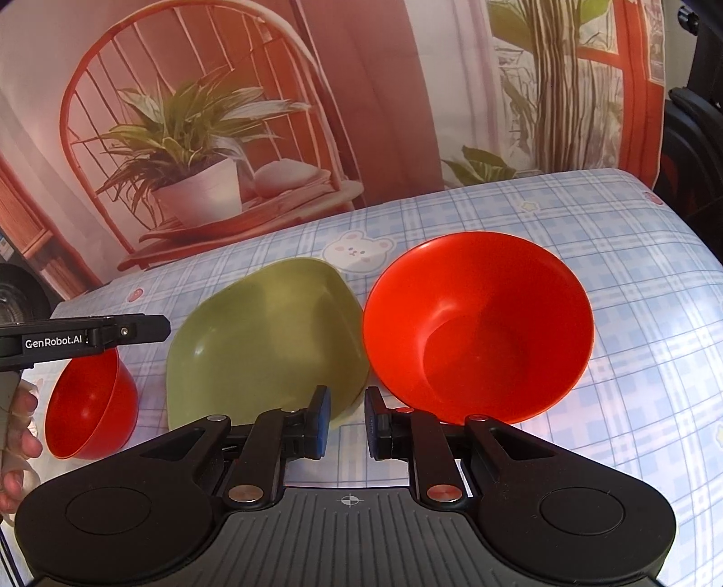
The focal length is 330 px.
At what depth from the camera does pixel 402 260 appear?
19.3 centimetres

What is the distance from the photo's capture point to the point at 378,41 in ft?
0.93

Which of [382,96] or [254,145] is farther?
[254,145]

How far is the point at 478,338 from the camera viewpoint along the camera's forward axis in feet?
0.66

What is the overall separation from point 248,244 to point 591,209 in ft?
1.18

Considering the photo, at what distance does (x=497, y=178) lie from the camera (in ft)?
1.36

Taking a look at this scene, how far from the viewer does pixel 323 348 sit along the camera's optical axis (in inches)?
9.19

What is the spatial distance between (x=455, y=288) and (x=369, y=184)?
0.969 ft

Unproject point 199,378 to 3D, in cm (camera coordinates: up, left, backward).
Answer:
(-4.7, 11.2, -23.7)

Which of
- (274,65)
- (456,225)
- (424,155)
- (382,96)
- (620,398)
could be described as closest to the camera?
(620,398)

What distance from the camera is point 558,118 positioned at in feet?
1.07

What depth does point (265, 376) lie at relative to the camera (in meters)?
0.23

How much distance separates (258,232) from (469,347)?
1.243 ft

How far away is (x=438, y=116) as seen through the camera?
1.175 feet

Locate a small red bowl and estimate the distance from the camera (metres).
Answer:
(91, 407), 0.254 metres

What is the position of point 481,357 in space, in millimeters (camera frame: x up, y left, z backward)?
(-25, -81, -193)

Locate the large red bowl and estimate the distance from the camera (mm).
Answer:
(479, 325), 205 mm

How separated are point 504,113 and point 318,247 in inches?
11.77

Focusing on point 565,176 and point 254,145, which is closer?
point 565,176
